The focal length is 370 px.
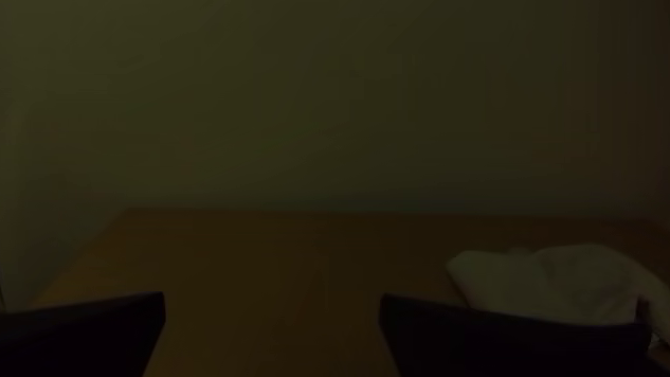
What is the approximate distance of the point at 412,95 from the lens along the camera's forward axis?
0.556m

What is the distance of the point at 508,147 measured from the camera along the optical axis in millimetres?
611

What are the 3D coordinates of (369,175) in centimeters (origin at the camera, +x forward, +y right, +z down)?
(58.5, 5.6, -2.1)

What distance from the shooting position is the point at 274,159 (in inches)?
21.79

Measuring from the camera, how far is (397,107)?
0.558m

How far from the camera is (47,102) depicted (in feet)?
1.486

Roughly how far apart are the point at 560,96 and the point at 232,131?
0.612 m

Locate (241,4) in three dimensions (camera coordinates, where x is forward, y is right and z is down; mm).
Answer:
(473, -125, -270)

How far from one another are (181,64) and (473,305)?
0.493 m

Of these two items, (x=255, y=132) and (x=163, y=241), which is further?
(x=255, y=132)

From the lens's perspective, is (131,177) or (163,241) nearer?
(163,241)

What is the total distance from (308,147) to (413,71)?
0.205 m

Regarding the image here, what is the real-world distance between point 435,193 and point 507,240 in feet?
0.497

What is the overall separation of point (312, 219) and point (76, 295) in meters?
0.349

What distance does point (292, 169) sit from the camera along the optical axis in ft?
1.848

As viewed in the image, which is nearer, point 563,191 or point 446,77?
point 446,77

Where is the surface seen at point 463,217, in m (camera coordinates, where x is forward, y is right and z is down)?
(0.608, 0.224, 0.048)

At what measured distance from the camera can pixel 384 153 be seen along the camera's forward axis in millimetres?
577

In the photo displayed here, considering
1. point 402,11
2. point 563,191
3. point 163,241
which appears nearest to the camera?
point 163,241

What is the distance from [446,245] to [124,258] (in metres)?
0.420

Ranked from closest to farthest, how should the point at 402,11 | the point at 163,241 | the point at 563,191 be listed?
the point at 163,241, the point at 402,11, the point at 563,191

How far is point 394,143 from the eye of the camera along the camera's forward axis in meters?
0.575

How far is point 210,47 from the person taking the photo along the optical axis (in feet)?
1.590
